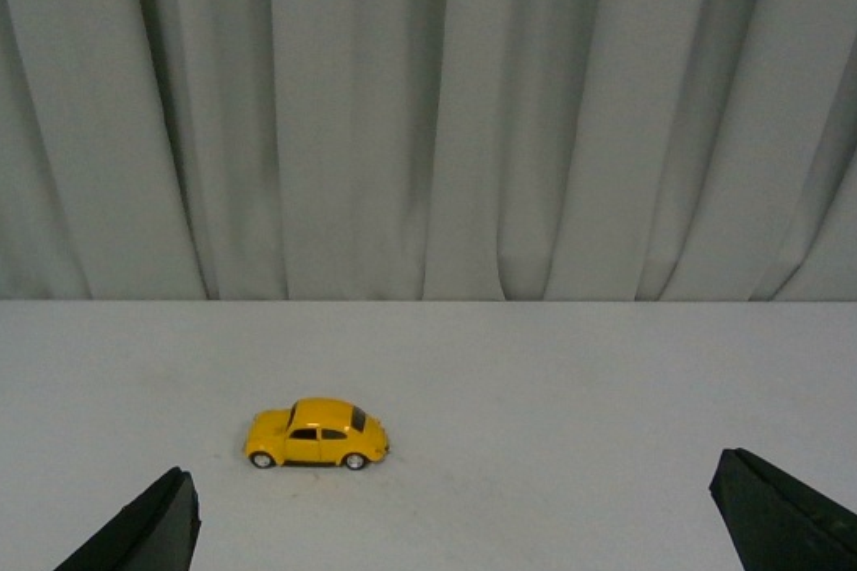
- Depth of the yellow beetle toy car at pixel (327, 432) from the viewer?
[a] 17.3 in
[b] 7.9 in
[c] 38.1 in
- a
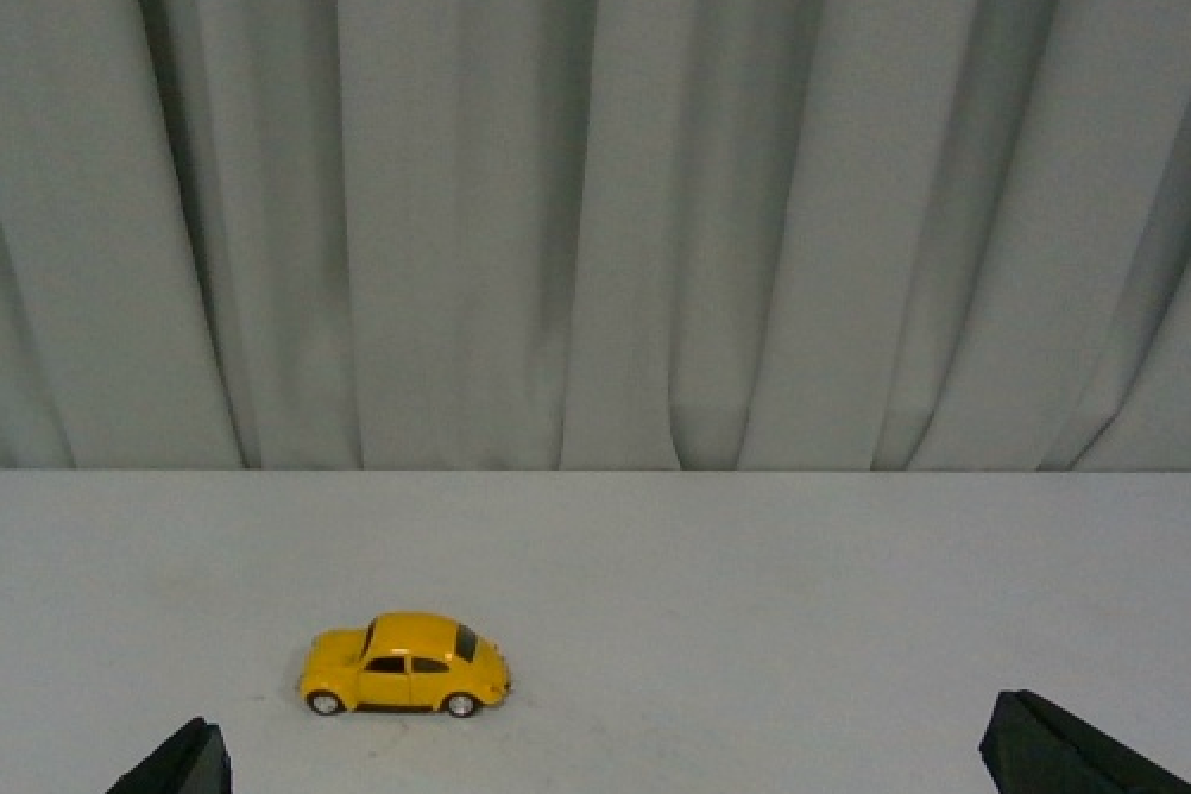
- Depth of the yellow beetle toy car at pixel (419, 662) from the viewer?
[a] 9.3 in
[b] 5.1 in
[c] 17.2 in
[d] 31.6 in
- c
